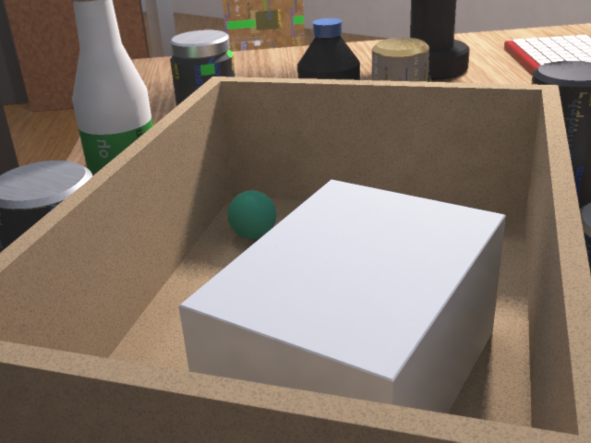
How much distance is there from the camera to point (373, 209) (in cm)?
44.4

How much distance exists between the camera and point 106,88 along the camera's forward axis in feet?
1.71

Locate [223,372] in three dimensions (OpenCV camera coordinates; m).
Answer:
(-0.038, 0.081, 0.366)

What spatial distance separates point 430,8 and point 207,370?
28.43 inches

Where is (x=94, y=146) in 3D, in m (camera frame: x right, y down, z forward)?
(-0.161, -0.060, 0.540)

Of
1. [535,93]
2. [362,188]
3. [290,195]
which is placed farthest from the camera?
[290,195]

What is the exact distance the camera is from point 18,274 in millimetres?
365

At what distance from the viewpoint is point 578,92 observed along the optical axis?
0.56 meters

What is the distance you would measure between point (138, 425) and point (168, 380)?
2.8 centimetres

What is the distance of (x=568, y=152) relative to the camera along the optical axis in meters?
0.45

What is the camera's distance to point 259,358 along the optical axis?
0.34m

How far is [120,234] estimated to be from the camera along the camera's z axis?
0.47m

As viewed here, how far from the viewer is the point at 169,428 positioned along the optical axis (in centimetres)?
27.8

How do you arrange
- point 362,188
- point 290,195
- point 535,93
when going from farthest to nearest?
point 290,195 → point 535,93 → point 362,188

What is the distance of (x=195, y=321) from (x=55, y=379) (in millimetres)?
91

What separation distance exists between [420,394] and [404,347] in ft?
0.13

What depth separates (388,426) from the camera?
0.808ft

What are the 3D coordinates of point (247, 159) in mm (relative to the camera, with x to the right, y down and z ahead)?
(-46, -60, 655)

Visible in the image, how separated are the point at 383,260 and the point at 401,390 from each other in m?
0.09

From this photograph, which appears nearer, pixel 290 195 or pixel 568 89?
pixel 568 89

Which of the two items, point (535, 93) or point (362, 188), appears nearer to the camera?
point (362, 188)

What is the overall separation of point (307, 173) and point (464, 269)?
29.0 centimetres
